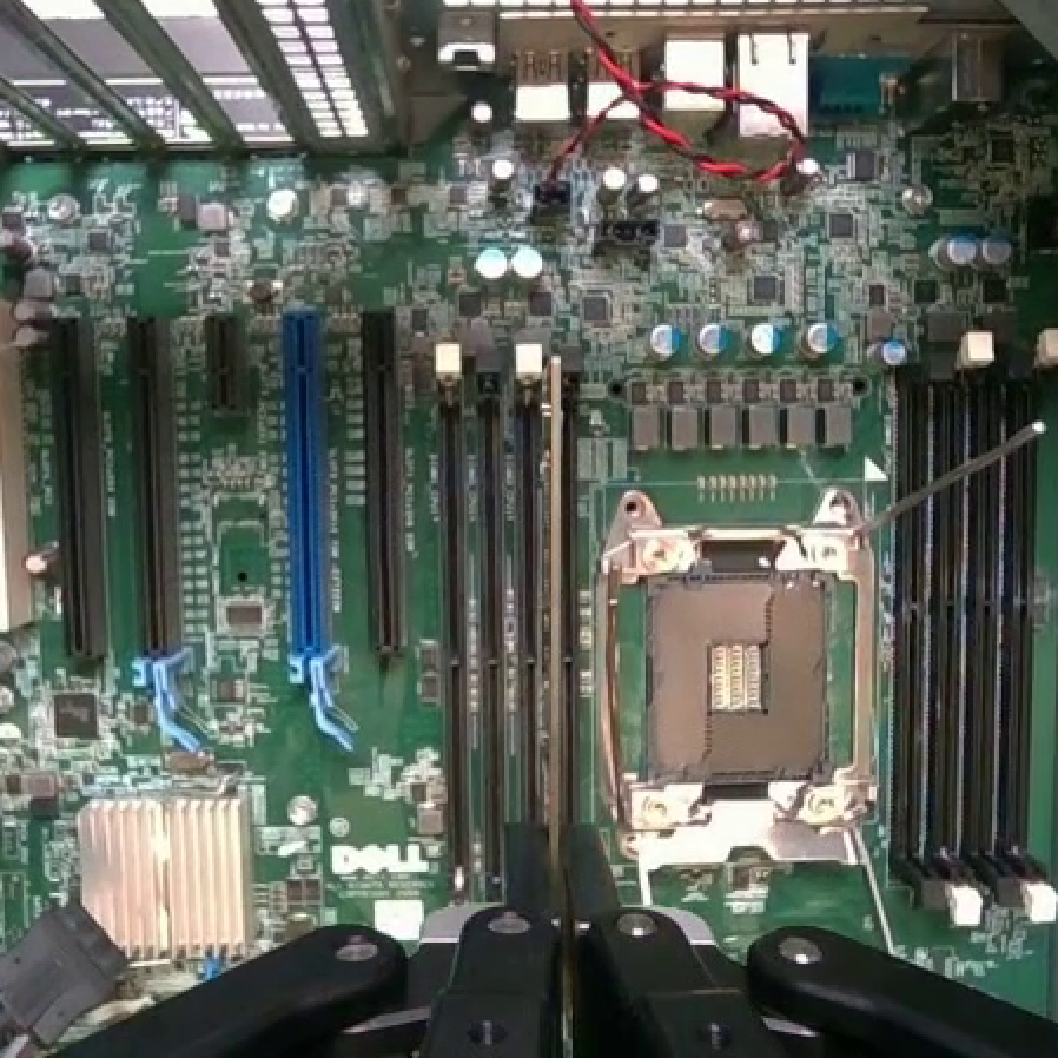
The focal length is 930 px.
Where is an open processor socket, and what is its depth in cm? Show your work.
Location: (738, 670)
Edge pixels: (736, 526), (736, 849)
Size in pixels = 849 - 526 = 323 px
Physical size ≈ 8.8 cm
Depth = focal length · physical size / size in pixels = 930 · 8.8 / 323 = 25.3 cm
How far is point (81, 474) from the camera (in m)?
0.25
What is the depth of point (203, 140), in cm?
24.2
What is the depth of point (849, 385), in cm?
25.5
